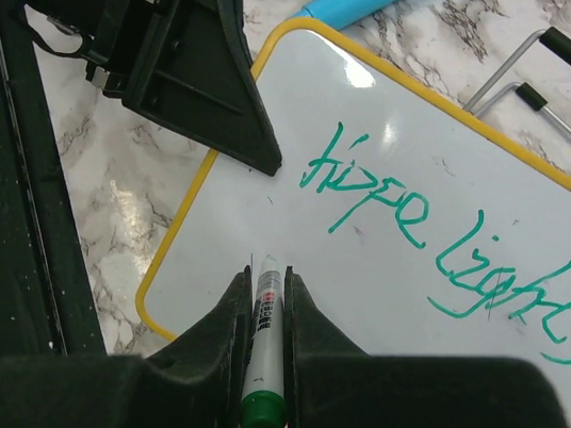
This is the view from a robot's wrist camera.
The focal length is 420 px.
The green marker at 266,328 is at a depth of eleven centimetres.
From the viewpoint of this photo, the spot at 100,347 is thirty-one centimetres away.
The camera sees the spot at 82,334 at a depth of thirty-one centimetres.
